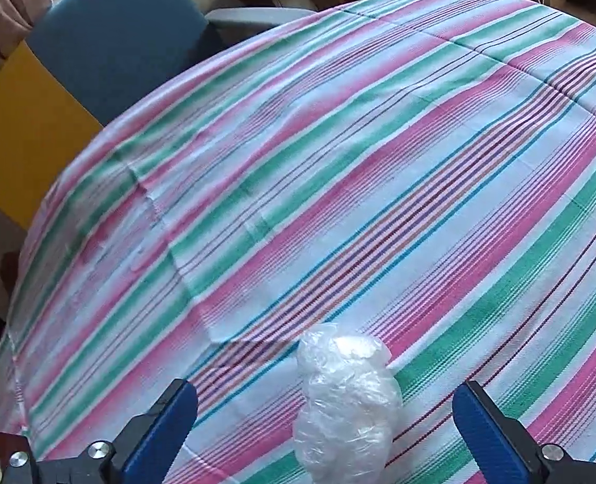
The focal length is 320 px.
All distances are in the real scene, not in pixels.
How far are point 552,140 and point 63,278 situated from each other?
49.6cm

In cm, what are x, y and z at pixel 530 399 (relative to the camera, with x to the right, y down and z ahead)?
(10.4, 6.7, 10.4)

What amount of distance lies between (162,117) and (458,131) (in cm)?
31.1

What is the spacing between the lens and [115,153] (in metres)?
0.326

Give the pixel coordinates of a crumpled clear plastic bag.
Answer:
(347,414)

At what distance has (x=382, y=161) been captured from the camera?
20.7cm

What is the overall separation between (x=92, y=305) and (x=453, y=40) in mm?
444

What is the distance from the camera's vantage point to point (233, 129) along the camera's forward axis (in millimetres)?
296

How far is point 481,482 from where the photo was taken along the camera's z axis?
0.094 m

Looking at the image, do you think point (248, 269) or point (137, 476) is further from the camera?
point (248, 269)

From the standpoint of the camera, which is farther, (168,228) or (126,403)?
(168,228)

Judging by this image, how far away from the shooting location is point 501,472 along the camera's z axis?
0.058 meters

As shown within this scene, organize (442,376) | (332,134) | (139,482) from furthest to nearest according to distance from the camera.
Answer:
(332,134)
(442,376)
(139,482)

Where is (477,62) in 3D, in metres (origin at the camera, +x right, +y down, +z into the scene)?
(0.153, -0.169, 0.225)

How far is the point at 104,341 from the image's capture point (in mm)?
242

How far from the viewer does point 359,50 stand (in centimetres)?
28.8

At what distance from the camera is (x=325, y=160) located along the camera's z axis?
22.8 cm

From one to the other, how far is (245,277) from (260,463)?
0.115 m
